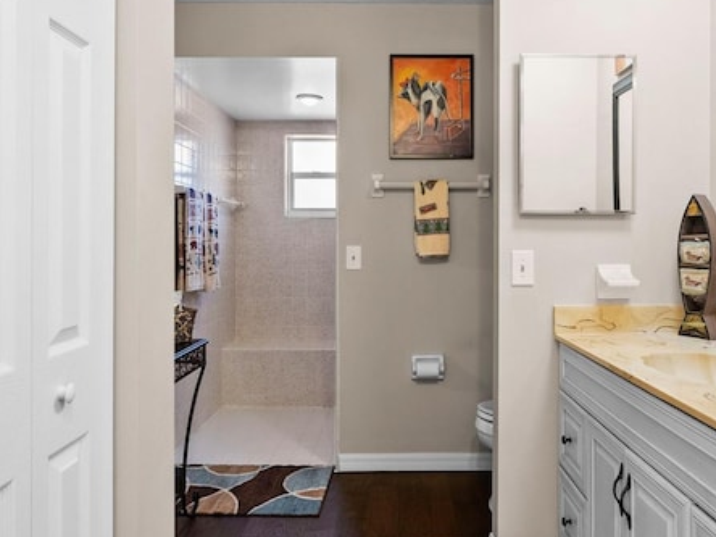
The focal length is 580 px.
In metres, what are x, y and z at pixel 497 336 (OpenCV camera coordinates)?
(0.52, 0.25, 2.14)

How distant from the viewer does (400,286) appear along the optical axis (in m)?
3.14

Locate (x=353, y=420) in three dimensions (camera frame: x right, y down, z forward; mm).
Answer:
(-16, 808, 3173)

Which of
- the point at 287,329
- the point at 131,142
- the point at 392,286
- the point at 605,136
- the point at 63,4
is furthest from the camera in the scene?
the point at 287,329

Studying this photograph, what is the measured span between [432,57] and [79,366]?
2.45m

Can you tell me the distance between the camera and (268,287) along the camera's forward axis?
16.3 ft

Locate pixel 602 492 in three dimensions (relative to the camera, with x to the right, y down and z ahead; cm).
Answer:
(70, 64, 166)

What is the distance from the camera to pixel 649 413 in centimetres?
135

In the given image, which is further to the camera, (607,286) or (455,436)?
(455,436)

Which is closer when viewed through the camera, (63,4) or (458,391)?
(63,4)

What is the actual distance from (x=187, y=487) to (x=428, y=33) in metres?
2.61

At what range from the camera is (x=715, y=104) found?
197 cm

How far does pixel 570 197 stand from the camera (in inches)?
80.8

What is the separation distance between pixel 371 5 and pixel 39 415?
2637 mm

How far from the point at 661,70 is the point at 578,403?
1.23 meters

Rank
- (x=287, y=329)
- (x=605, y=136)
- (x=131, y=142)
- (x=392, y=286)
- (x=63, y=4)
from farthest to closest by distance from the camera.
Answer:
(x=287, y=329) → (x=392, y=286) → (x=605, y=136) → (x=131, y=142) → (x=63, y=4)

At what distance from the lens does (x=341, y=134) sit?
308 centimetres

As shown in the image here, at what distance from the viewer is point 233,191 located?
4.90m

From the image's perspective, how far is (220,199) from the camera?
4371 mm

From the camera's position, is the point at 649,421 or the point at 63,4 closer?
the point at 63,4

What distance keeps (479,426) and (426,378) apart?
448 mm

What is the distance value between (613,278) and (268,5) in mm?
2241

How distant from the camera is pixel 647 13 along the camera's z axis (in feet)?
6.60
